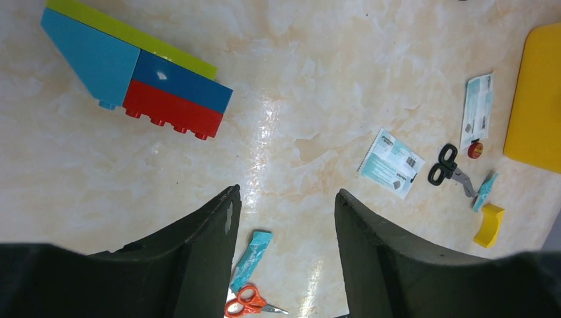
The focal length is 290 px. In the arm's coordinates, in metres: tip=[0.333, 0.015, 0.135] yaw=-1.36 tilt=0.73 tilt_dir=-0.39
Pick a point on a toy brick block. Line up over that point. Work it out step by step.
Toy brick block: at (114, 23)
Going straight down, the gripper lands at: (223, 146)
Gap right in the picture ≈ -0.070 m
Gap up in the picture ≈ 0.089 m
Picture right, in the arm's axes = (cos(yaw), sin(yaw)) = (cos(-1.36), sin(-1.36)) = (0.209, -0.978)
Picture up, in the arm's axes = (-sin(yaw), cos(yaw)) = (0.978, 0.209)
Move = gap right · picture right + gap up · picture up = -0.070 · (0.209, -0.978) + 0.089 · (0.978, 0.209) = (0.072, 0.087) m
New position = tip + move = (0.333, 0.015) + (0.072, 0.087) = (0.405, 0.102) m
Length of the move = √(0.072² + 0.087²) = 0.113 m
Lined up before moving (within 0.02 m)? 0.113 ≥ 0.02, so no
